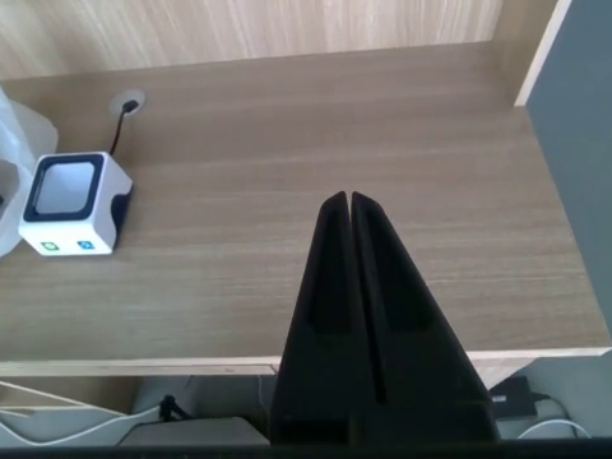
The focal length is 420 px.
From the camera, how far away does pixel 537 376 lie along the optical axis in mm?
1013

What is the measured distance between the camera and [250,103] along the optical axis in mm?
584

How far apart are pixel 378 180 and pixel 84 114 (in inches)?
17.45

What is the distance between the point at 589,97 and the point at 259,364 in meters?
1.58

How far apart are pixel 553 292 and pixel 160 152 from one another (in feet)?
1.59

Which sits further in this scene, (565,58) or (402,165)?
(565,58)

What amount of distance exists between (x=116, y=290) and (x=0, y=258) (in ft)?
0.53

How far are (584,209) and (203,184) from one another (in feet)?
3.89

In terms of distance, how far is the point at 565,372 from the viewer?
39.75 inches

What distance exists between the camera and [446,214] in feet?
1.48

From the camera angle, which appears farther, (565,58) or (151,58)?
(565,58)

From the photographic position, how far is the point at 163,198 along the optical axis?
1.676ft

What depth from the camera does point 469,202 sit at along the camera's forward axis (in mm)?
454

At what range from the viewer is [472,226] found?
438 mm

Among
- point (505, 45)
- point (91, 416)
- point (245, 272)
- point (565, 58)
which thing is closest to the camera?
point (245, 272)

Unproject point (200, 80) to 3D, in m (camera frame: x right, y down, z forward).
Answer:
(-0.156, -0.222, 0.624)

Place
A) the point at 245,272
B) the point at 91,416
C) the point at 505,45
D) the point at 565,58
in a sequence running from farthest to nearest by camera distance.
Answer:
the point at 565,58 → the point at 91,416 → the point at 505,45 → the point at 245,272

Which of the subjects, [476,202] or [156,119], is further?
[156,119]

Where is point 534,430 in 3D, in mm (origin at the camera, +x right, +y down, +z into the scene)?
(543, 477, 974)

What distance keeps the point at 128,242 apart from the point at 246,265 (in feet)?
0.48

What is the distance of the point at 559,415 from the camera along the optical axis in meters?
0.97

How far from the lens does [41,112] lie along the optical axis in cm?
62.6

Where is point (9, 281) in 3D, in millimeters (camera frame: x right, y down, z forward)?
(-331, 58, 470)
